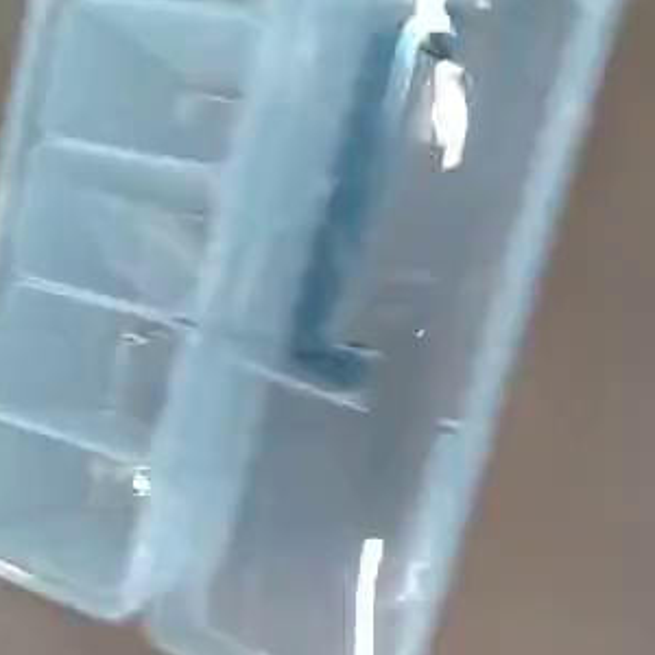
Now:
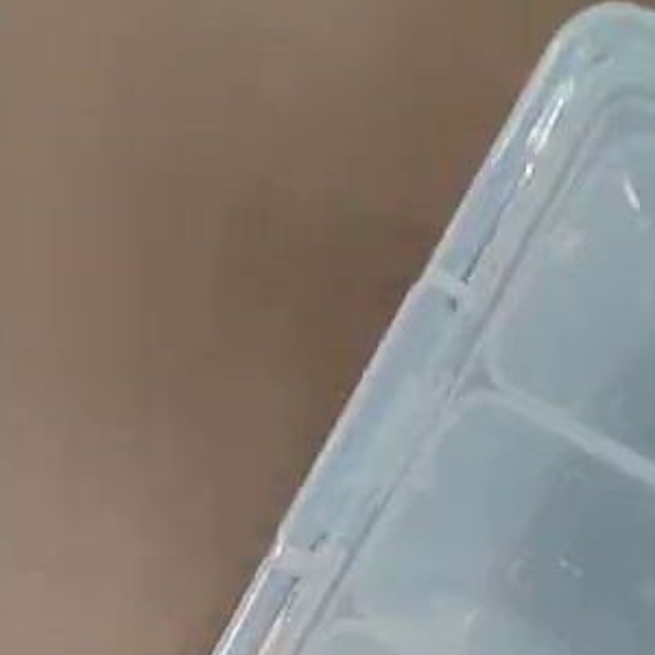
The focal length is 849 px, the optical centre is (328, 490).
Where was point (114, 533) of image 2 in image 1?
out of view
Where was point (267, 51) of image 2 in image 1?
out of view
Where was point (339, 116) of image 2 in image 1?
out of view
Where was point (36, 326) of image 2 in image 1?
out of view
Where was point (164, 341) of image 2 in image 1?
out of view
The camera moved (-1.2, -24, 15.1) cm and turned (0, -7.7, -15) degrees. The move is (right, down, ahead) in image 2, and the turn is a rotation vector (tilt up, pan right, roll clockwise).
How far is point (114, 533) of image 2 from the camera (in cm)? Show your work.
Same point in image 1: out of view, so can't triangulate
Depth by eye ≈ 33.7 cm
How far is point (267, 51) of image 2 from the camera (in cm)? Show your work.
Same point in image 1: out of view, so can't triangulate
Depth by eye ≈ 31.3 cm
